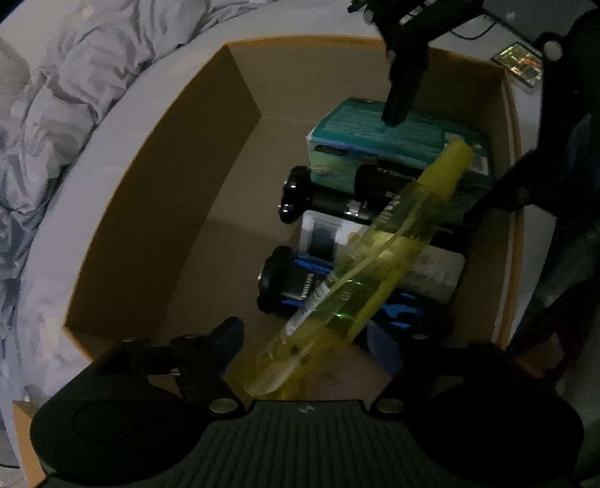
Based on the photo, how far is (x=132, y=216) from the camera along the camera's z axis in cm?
19.5

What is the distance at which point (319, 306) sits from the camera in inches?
5.39

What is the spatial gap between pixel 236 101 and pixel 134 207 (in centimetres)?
15.9

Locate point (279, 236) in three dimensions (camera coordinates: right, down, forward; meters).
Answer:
(-0.019, -0.007, 0.251)

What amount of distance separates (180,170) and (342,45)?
0.18m

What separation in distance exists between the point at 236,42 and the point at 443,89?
0.635 ft

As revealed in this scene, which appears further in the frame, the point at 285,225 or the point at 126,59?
the point at 126,59

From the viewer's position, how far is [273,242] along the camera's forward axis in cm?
25.1

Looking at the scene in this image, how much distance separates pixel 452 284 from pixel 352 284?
9.1cm

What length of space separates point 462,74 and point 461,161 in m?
0.09

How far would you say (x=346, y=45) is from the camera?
18.5cm

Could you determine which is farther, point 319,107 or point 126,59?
point 126,59

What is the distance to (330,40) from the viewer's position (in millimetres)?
186

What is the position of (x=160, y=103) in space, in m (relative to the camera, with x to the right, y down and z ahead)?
(-0.272, -0.275, 0.446)

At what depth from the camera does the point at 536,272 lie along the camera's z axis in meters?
0.18

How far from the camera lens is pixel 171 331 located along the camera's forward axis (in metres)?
0.24

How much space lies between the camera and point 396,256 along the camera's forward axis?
0.14 m

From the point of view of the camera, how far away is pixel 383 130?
0.600 ft

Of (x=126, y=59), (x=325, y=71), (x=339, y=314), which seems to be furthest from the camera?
(x=126, y=59)

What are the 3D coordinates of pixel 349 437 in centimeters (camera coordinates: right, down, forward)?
(1.0, 4.0, 4.7)

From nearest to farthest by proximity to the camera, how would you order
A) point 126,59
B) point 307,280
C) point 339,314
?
point 339,314 < point 307,280 < point 126,59

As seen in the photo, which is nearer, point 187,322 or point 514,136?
point 514,136

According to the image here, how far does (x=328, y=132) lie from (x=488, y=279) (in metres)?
0.14
